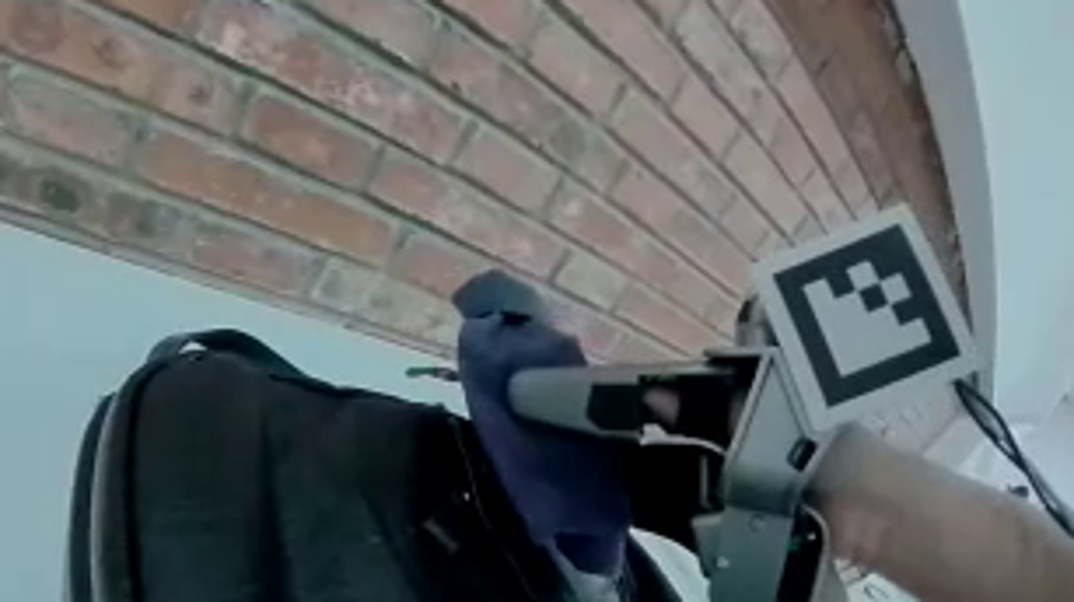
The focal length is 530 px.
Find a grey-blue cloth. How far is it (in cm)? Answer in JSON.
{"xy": [557, 477], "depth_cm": 24.5}
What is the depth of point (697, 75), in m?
0.513
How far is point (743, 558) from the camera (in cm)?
18.9
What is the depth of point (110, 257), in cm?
39.0
